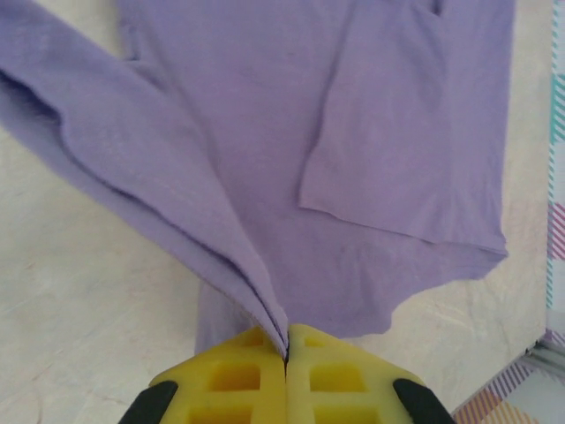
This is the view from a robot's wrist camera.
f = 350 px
From the viewpoint of this photo, the spot at pixel (297, 397) is 6 cm away.
Along the camera's viewing axis, the spot at pixel (302, 220) is 27 cm out.
Measured from the camera, the closer of the spot at pixel (60, 393) and the spot at pixel (468, 252) is the spot at pixel (60, 393).
In the real scene, the spot at pixel (141, 359) and the spot at pixel (468, 252) are separated by 35 cm, point to point.
The estimated distance from the spot at pixel (545, 275) to the spot at pixel (302, 220) is 43 cm.
Looking at the spot at pixel (141, 359) and the spot at pixel (545, 275), what sits nearer the lens is the spot at pixel (141, 359).
The camera sees the spot at pixel (238, 28) at a depth of 22 cm.
